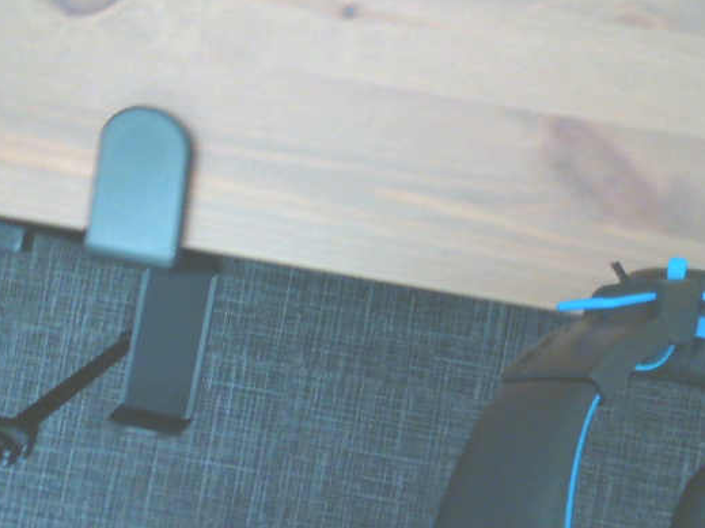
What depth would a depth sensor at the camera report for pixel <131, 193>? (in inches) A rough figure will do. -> ~14 inches
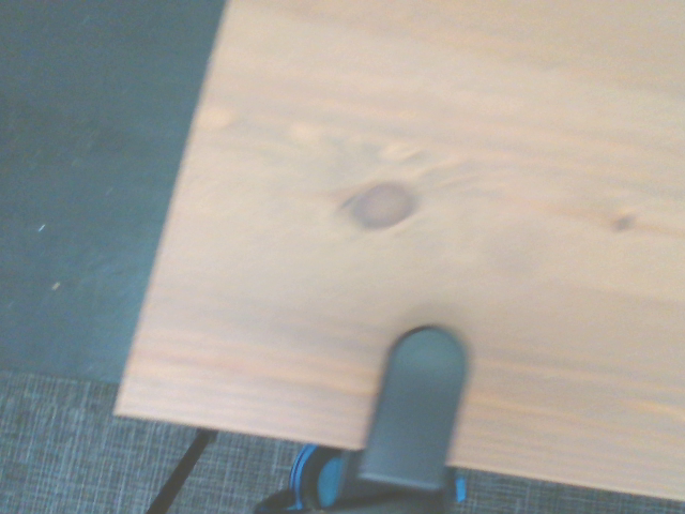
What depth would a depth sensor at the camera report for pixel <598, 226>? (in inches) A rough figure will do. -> ~12 inches
